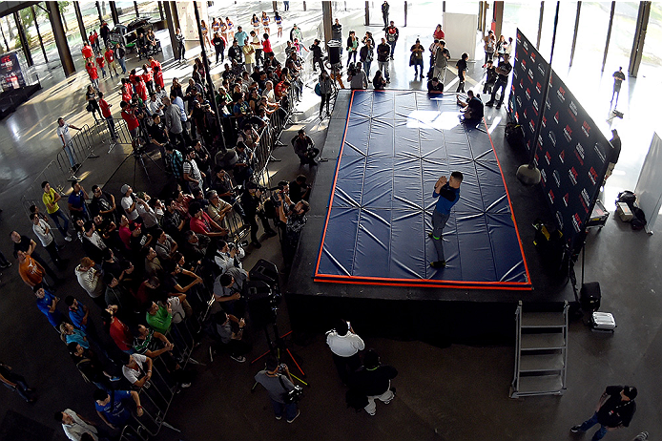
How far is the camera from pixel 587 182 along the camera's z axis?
7383mm

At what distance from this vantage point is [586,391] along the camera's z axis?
255 inches

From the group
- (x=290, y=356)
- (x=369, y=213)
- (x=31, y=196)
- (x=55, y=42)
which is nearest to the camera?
(x=290, y=356)

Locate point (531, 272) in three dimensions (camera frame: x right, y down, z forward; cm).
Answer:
(305, 79, 726)

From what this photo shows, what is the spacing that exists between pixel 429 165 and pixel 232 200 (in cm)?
419

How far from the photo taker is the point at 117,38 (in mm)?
20328

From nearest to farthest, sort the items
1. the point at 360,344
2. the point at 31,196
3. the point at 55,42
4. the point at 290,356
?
the point at 360,344 → the point at 290,356 → the point at 31,196 → the point at 55,42

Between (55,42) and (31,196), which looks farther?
(55,42)

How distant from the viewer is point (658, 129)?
30.2 feet

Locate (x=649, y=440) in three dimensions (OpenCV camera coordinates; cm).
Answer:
(391, 270, 589)

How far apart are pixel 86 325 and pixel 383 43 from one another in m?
12.4

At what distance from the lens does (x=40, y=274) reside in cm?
745

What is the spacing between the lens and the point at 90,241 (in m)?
7.70

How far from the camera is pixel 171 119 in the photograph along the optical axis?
11469mm

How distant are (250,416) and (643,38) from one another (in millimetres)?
16000

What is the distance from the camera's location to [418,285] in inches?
283

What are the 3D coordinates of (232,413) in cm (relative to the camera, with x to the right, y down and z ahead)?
(-134, 262, 648)

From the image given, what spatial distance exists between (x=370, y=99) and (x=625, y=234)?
7.27 m

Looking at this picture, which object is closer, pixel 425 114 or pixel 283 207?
pixel 283 207

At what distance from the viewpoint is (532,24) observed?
1866 cm

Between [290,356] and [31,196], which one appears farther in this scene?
[31,196]

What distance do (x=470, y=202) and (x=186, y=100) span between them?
782 centimetres

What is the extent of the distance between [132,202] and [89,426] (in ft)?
12.7
